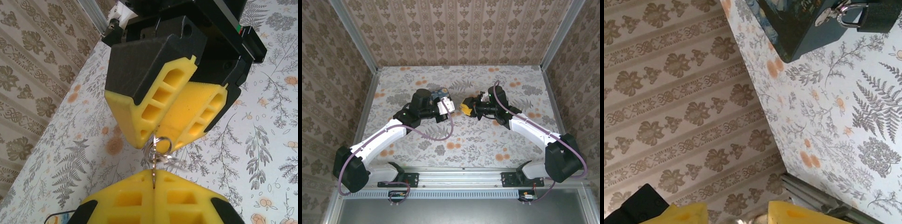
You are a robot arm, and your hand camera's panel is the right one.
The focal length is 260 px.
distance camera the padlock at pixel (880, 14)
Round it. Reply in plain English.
The padlock at pixel (880, 14) sits about 23 cm away.
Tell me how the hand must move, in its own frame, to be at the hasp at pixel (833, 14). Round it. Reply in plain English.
9 cm to the right, 5 cm up and 18 cm forward, relative to the hand.
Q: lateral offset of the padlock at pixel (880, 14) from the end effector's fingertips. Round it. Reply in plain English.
It's 13 cm to the right.
